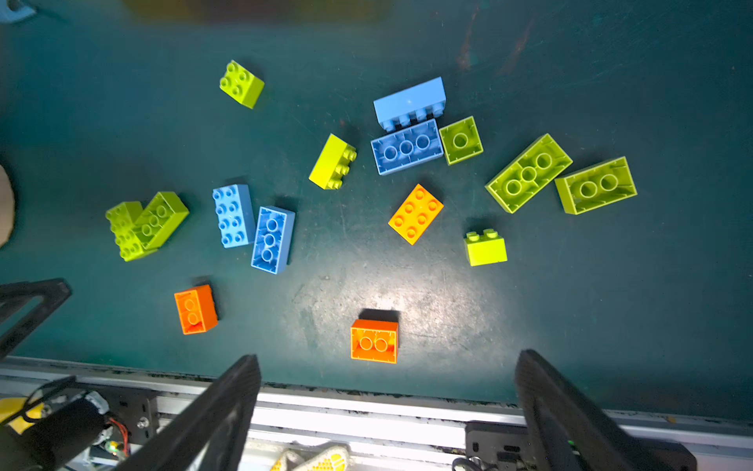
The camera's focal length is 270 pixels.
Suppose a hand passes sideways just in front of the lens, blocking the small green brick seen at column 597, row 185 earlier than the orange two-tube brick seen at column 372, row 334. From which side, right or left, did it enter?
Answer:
right
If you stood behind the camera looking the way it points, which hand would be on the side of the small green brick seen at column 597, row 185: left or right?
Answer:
right
